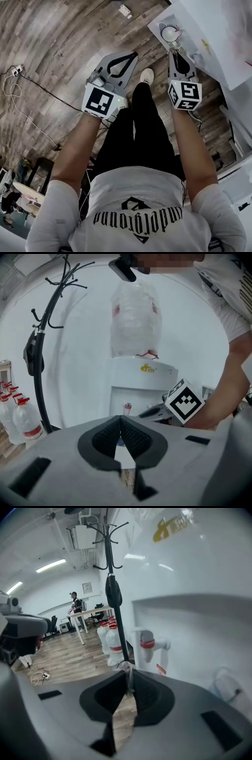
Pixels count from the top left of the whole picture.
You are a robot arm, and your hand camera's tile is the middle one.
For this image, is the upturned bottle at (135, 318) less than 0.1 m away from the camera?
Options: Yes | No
No

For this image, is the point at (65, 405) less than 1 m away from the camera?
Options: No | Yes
Yes

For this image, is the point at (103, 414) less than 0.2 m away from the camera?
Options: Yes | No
No

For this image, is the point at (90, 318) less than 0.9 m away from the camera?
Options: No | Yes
Yes

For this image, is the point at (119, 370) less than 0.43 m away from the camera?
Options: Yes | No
Yes

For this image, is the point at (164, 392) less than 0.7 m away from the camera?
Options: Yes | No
Yes

